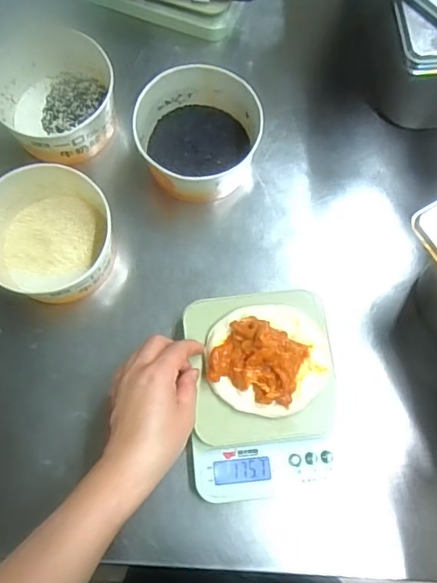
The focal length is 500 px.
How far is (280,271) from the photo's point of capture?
53.7 centimetres

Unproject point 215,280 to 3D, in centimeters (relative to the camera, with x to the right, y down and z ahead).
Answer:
(-0.3, -1.2, 53.7)

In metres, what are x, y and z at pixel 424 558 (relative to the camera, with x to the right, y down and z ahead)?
(0.190, 0.245, 0.455)

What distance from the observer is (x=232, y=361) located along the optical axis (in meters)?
0.453

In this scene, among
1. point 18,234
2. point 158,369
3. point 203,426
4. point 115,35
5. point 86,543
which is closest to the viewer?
point 86,543

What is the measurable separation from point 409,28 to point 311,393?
327 millimetres

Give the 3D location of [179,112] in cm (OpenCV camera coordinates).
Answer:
(-4.5, -20.3, 57.3)

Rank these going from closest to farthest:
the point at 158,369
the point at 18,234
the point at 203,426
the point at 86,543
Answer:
the point at 86,543
the point at 158,369
the point at 203,426
the point at 18,234

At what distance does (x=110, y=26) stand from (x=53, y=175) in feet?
0.679

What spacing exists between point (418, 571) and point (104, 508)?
0.301 metres

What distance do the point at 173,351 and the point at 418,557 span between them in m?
0.297

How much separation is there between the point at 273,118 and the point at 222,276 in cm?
19.6

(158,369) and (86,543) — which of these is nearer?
(86,543)

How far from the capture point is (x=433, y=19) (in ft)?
1.417

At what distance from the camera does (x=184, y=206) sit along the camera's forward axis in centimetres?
56.9

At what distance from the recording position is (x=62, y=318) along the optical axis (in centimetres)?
50.5

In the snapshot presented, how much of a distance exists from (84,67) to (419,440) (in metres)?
0.546

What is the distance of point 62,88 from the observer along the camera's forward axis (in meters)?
0.582

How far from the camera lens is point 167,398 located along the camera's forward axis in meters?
0.397

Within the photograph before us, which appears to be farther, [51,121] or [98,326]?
[51,121]

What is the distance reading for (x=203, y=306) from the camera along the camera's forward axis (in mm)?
494

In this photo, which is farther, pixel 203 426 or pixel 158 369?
pixel 203 426

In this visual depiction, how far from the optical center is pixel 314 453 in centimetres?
46.7
